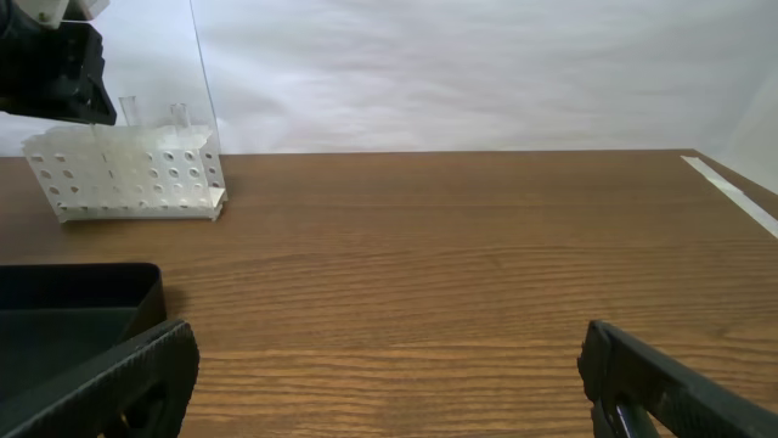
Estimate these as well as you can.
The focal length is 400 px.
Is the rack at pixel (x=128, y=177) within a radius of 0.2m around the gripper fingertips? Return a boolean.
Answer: false
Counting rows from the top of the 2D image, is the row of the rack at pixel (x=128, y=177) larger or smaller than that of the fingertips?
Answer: smaller
